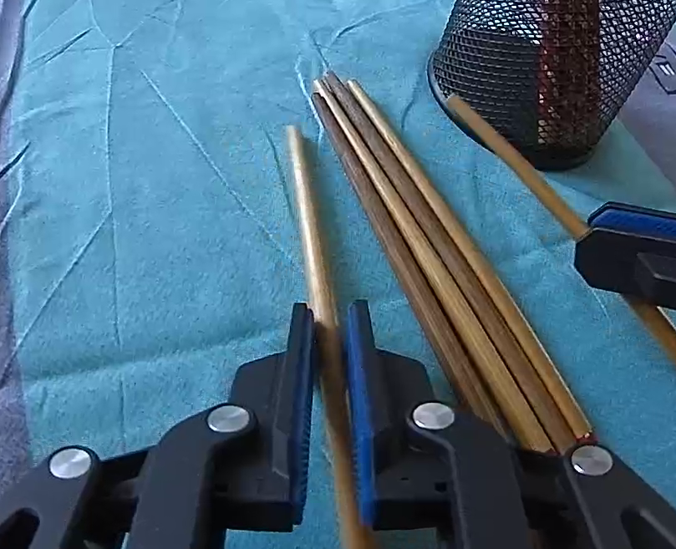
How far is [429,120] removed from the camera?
0.18m

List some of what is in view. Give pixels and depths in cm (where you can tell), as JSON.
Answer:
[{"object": "single chopstick", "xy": [320, 269], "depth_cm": 13.8}, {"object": "black mesh cup", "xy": [568, 14]}]

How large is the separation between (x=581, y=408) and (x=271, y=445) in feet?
0.32

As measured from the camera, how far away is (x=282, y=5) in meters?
0.20

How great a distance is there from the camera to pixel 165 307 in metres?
0.13

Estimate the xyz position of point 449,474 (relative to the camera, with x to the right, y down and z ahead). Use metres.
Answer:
(0.017, 0.031, 0.072)

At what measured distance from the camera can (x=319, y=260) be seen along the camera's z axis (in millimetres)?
139

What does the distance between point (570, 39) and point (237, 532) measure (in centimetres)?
16.4

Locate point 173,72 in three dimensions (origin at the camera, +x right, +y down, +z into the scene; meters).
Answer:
(-0.060, -0.072, 0.168)

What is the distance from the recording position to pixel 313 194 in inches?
5.97

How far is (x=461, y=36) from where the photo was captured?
0.17 m

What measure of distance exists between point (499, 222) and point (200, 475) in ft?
0.41

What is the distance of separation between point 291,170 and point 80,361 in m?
0.09

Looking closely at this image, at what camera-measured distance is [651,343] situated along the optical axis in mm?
149

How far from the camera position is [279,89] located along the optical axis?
0.570 feet

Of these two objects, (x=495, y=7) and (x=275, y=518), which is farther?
(x=495, y=7)

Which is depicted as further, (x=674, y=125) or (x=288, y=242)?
(x=674, y=125)

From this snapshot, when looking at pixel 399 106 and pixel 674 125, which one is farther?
pixel 674 125
